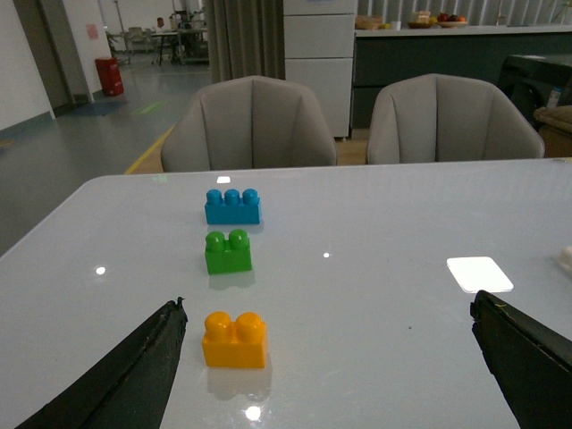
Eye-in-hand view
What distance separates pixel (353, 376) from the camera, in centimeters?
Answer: 37.1 centimeters
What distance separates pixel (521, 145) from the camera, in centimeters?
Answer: 93.7 centimeters
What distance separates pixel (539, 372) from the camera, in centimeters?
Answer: 7.6 centimeters
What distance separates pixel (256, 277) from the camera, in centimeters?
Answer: 51.8 centimeters
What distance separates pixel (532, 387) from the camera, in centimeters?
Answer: 7.8 centimeters
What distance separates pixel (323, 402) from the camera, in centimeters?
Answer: 34.7 centimeters
